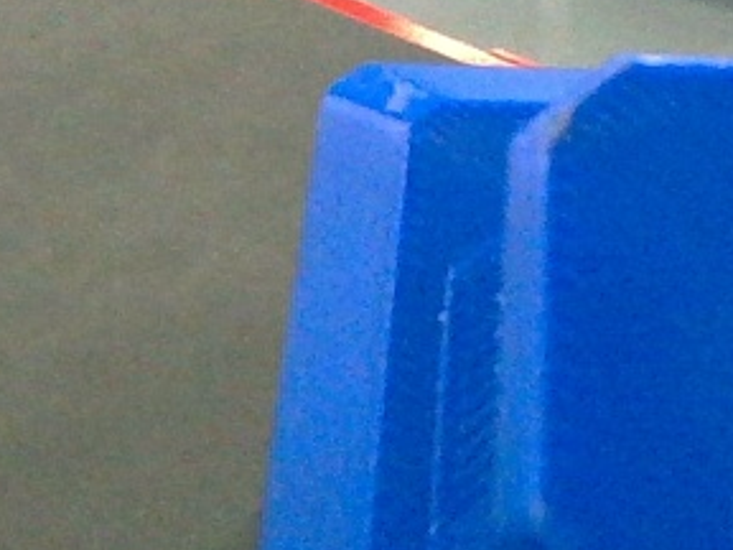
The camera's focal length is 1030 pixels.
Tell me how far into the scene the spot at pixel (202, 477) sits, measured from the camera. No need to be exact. 39 cm
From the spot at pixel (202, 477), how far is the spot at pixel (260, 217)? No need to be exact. 18 cm
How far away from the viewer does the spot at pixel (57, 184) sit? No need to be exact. 58 cm
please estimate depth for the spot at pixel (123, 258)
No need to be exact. 51 cm
